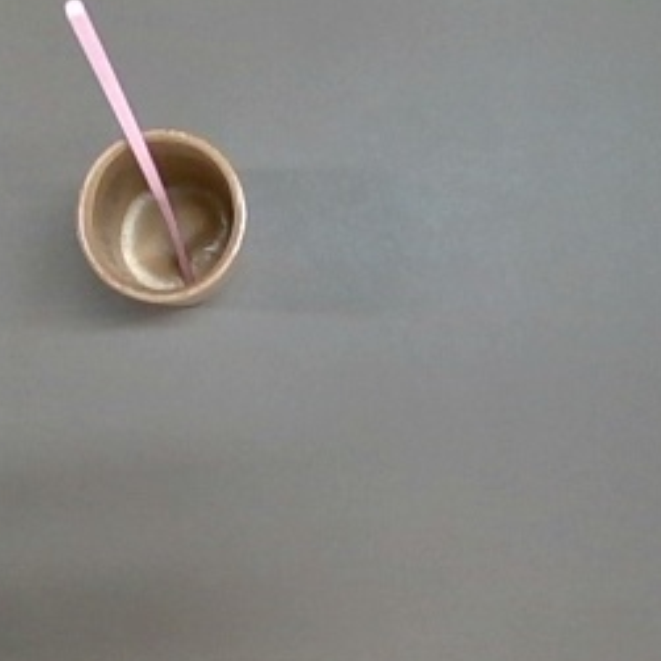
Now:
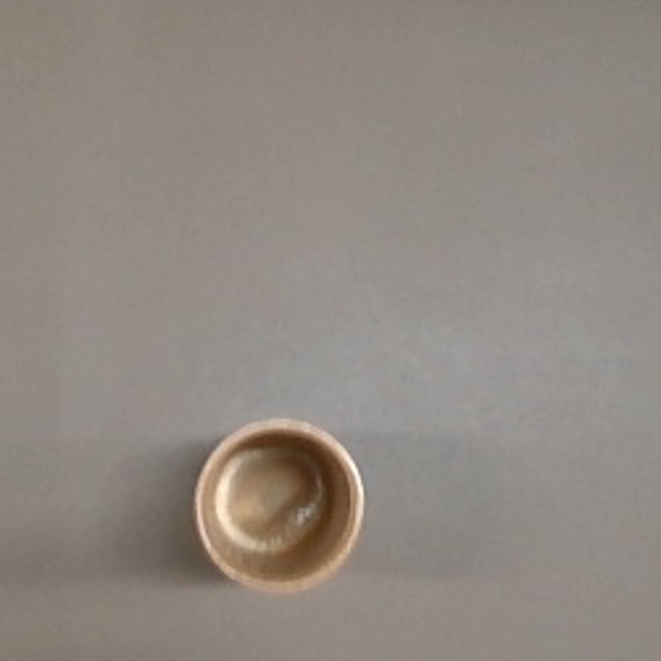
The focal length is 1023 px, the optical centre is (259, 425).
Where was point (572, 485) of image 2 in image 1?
[480, 213]
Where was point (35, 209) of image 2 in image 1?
out of view
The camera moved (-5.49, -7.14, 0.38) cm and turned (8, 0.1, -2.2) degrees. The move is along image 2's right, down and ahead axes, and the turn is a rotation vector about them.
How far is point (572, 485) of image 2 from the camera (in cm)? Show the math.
Same point in image 1: (480, 213)
Lens distortion: small
Corrected for the turn = (480, 213) rotated by (-8, -0.1, 2.2) degrees = (479, 367)
Shift in y = 367 - 485 = -118 px
Pixels from centre = 367 - 425 = -58 px
Depth = (focal length * move down - pixels from centre * move ahead) / shift = (1023 * (-7.14) - (-58) * 0.38) / (-118) = (-7304.22 - (-22.04)) / (-118) = -7282.18 / (-118) = 61.7 cm
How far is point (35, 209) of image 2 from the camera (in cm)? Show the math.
Same point in image 1: out of view, so can't triangulate
Depth ~ 61.2 cm
